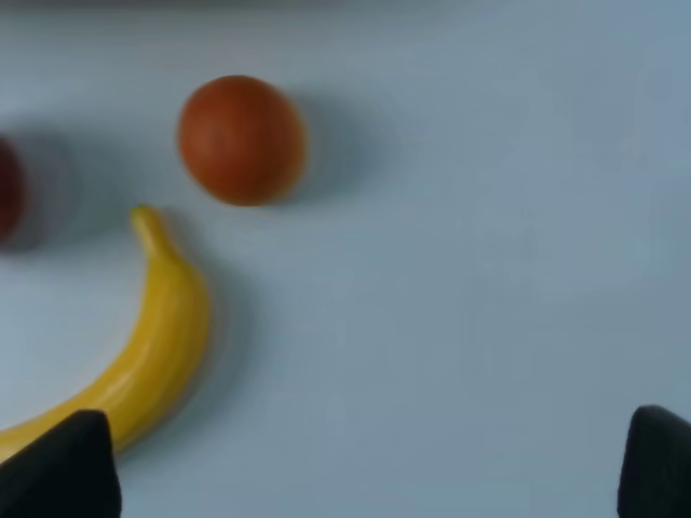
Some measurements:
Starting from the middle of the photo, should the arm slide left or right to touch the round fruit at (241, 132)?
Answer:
left
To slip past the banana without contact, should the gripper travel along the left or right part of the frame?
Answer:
right
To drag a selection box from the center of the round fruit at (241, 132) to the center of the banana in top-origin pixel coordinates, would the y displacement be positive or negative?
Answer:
positive
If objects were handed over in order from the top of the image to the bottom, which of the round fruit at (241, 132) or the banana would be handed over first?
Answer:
the round fruit
